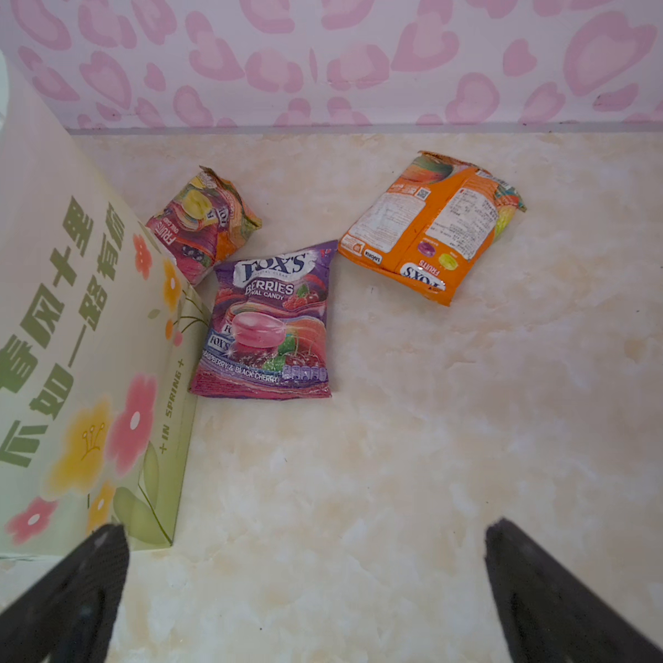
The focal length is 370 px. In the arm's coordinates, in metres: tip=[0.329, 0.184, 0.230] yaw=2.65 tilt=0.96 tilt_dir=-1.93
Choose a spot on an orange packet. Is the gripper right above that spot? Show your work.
Orange packet: pixel (429, 226)
Going straight down, the gripper lands at: (357, 543)
Gap right in the picture ~ 0.087 m
Gap up in the picture ~ 0.252 m
Picture right, in the arm's axes = (cos(yaw), sin(yaw)) = (cos(2.65), sin(2.65)) = (-0.882, 0.472)
Picture up, in the arm's axes = (-sin(yaw), cos(yaw)) = (-0.472, -0.882)
Move = gap right * picture right + gap up * picture up = 0.087 * (-0.882, 0.472) + 0.252 * (-0.472, -0.882) = (-0.196, -0.181) m
Goal = tip + move = (0.329, 0.184) + (-0.196, -0.181) = (0.133, 0.003) m
Distance to move = sqrt((-0.196)**2 + (-0.181)**2) = 0.267 m
Lined up (within 0.02 m)? 0.267 >= 0.02, so no
